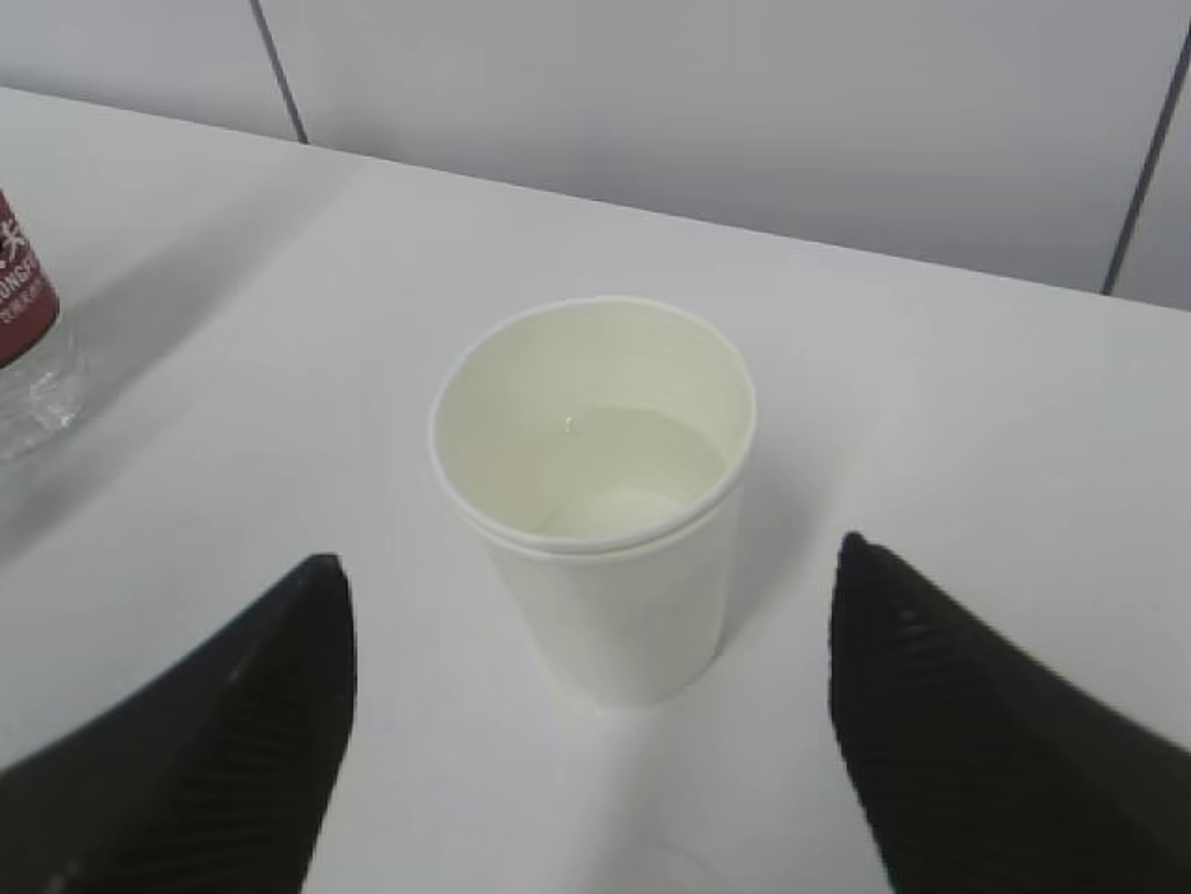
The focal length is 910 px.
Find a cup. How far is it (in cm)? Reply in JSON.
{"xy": [592, 429], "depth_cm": 25.8}
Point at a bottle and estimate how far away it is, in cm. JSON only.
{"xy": [43, 382], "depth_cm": 36.8}
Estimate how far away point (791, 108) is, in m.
0.376
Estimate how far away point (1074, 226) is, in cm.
35.9
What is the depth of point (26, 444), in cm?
35.2
